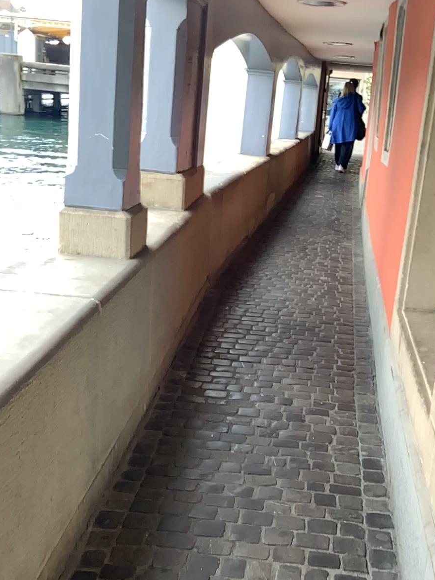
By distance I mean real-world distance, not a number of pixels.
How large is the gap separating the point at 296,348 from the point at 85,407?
6.82 feet

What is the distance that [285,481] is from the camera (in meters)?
2.85

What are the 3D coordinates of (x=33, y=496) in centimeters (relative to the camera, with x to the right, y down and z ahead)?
(-45, 51, 194)

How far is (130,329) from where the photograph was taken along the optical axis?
116 inches

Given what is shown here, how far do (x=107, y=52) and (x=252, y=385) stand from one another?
166 centimetres

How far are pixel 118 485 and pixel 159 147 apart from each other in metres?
2.04

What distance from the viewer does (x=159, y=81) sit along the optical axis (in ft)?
13.7

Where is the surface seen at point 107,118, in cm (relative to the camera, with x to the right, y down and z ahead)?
(-40, -63, 297)

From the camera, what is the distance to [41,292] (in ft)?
8.12

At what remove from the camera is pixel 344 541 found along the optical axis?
8.11ft

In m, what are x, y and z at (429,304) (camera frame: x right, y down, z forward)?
(0.90, 0.06, 3.31)

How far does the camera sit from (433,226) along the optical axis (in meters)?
3.32

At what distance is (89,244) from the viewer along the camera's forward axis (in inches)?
118

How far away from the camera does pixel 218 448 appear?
310 cm

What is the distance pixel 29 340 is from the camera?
6.51 feet

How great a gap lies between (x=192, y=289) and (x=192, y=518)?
207 cm
